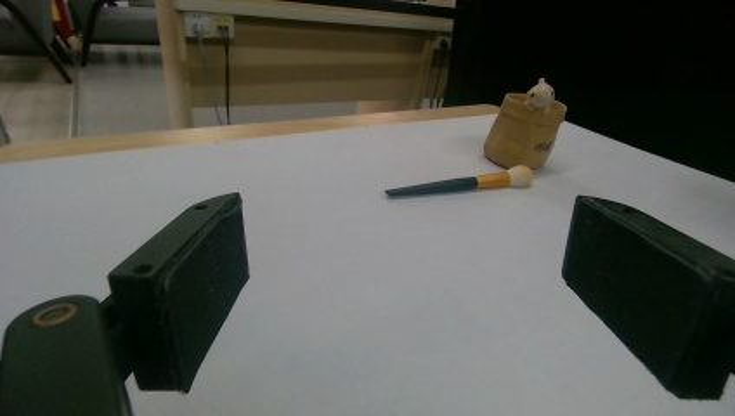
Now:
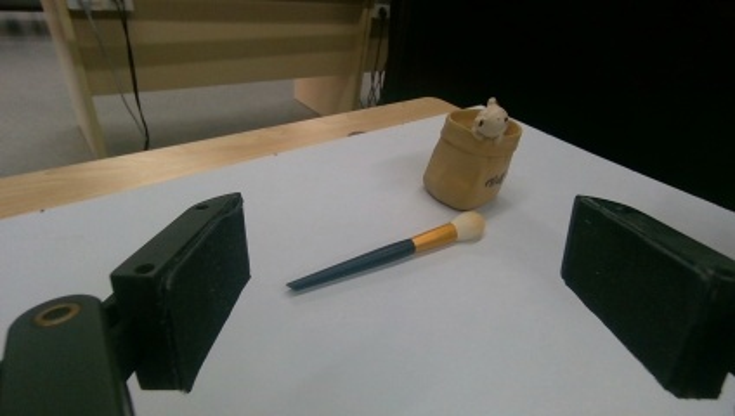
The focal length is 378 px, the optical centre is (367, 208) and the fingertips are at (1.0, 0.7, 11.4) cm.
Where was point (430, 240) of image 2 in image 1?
[490, 180]
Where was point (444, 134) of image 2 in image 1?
[503, 108]
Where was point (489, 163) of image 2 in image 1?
[538, 130]
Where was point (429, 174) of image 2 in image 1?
[488, 141]
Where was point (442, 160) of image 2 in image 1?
[500, 129]
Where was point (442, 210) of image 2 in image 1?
[499, 169]
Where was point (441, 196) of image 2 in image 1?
[498, 159]
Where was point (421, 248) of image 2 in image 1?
[482, 184]
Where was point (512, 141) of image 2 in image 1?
[558, 114]
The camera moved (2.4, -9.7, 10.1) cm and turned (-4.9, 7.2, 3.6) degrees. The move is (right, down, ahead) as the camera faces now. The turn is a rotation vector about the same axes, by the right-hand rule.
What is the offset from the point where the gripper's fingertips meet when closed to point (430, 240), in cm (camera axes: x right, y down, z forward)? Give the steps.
Same point in image 1: (490, 180)
Lens distortion: small
Without the rotation = (490, 180) rotated by (4.9, -7.2, -3.6) degrees = (437, 143)
Shift in y = 143 − 240 = -97 px
Pixels from centre = 143 − 208 = -65 px
Depth = (focal length × move down − pixels from centre × move ahead) ÷ shift = (378 × (-9.7) − (-65) × 10.1) ÷ (-97) = (-3666.6 − (-656.5)) ÷ (-97) = -3010.1 ÷ (-97) = 31.0 cm
Right of the camera = (x − centre x) × depth ÷ focal length = (430 − 367) × 31.0 ÷ 378 = 5.2 cm
Down from the camera = (y − centre y) × depth ÷ focal length = (240 − 208) × 31.0 ÷ 378 = 2.6 cm
From the fingertips = (right, down, depth) − fingertips = (5.2, 2.6, 31.0) − (1.0, 0.7, 11.4) = (4.2, 1.9, 19.6) cm
Between the fingers? no
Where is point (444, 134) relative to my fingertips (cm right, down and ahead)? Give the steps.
Same point in image 1: (503, 108)
Lens distortion: small
Without the rotation = (503, 108) rotated by (4.9, -7.2, -3.6) degrees = (447, 70)
Shift in y = 70 − 134 = -64 px
Pixels from centre = 70 − 208 = -138 px
Depth = (focal length × move down − pixels from centre × move ahead) ÷ shift = (378 × (-9.7) − (-138) × 10.1) ÷ (-64) = (-3666.6 − (-1393.8)) ÷ (-64) = -2272.8 ÷ (-64) = 35.5 cm
Right of the camera = (x − centre x) × depth ÷ focal length = (444 − 367) × 35.5 ÷ 378 = 7.2 cm
Down from the camera = (y − centre y) × depth ÷ focal length = (134 − 208) × 35.5 ÷ 378 = -6.9 cm
From the fingertips = (right, down, depth) − fingertips = (7.2, -6.9, 35.5) − (1.0, 0.7, 11.4) = (6.2, -7.6, 24.1) cm
Between the fingers? no
